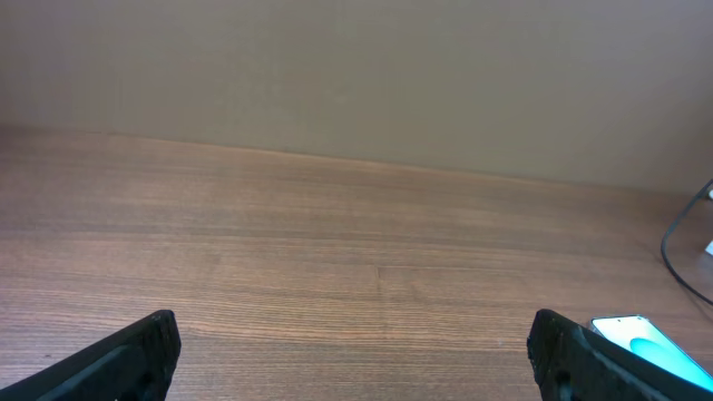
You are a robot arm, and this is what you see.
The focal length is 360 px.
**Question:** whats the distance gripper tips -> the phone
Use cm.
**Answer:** About 37.6 cm.

